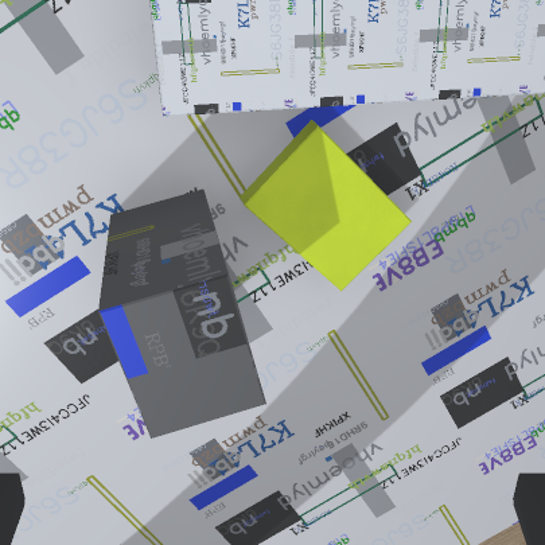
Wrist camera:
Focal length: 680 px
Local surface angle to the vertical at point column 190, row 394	90 degrees
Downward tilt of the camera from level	65 degrees
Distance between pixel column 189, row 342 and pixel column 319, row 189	14.3 centimeters
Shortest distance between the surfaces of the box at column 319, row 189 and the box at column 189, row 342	1.9 centimeters
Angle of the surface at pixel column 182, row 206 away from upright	0 degrees
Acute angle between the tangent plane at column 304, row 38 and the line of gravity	90 degrees
